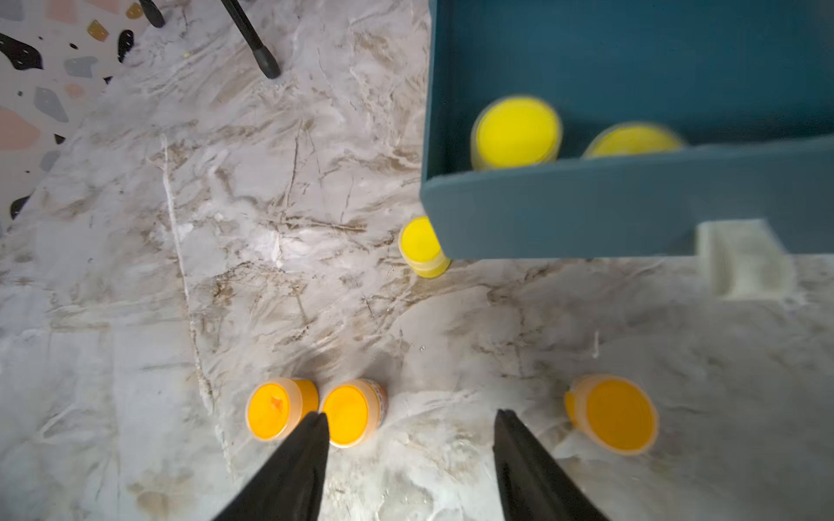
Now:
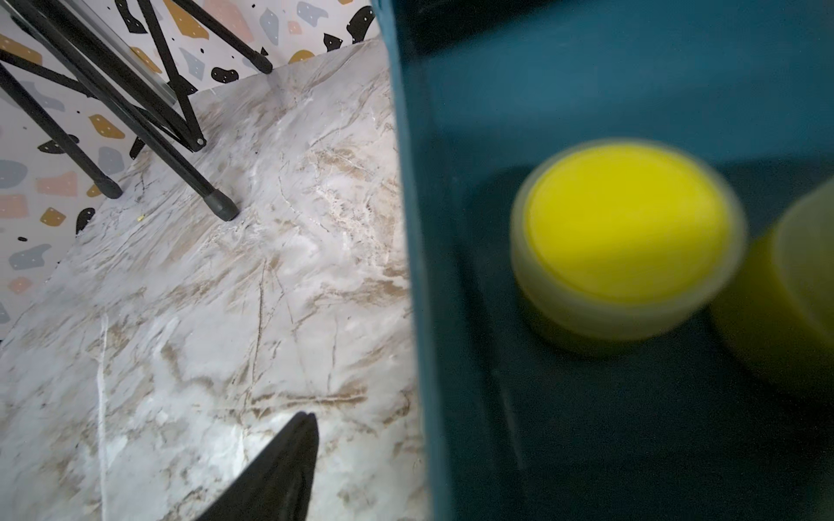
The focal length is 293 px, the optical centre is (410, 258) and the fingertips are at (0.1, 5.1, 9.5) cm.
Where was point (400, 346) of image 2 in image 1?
[395, 204]
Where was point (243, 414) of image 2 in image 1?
[279, 225]
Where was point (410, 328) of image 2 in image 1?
[405, 193]
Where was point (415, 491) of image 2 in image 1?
[386, 284]
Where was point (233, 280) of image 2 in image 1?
[273, 131]
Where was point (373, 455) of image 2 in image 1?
[364, 262]
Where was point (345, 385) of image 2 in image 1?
[353, 220]
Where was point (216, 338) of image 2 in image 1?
[259, 171]
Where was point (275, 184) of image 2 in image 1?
[314, 54]
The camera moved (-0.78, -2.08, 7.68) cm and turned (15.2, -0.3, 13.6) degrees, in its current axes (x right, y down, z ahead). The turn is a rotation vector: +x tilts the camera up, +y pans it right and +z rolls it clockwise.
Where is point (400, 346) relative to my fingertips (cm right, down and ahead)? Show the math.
Match in image 1: (395, 204)
Lens distortion: small, but non-square pixels can throw off triangulation
Depth by eye ≈ 16.9 cm
Right of the camera ≈ -0.6 cm
Down from the camera ≈ 4.7 cm
Offset = (right, down, depth) - fingertips = (-0.6, 4.7, 16.9) - (0.1, 5.1, 9.5) = (-0.7, -0.4, 7.4) cm
Between the fingers? no
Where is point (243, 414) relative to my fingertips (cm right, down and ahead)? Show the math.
Match in image 1: (279, 225)
Lens distortion: small, but non-square pixels can throw off triangulation
Depth by eye ≈ 18.1 cm
Right of the camera ≈ -10.3 cm
Down from the camera ≈ 9.0 cm
Offset = (right, down, depth) - fingertips = (-10.3, 9.0, 18.1) - (0.1, 5.1, 9.5) = (-10.4, 3.9, 8.6) cm
Between the fingers? no
